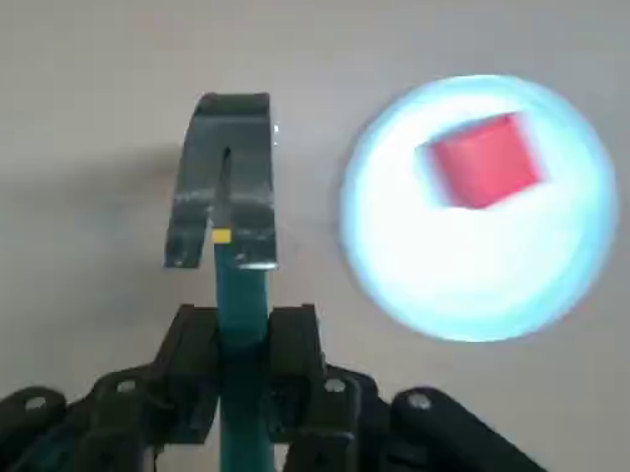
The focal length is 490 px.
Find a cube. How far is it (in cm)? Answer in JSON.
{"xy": [484, 159], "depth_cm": 30.0}
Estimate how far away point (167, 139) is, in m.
0.331
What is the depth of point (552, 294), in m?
0.343
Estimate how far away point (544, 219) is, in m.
0.349
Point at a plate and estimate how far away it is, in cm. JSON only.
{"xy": [464, 278], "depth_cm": 34.4}
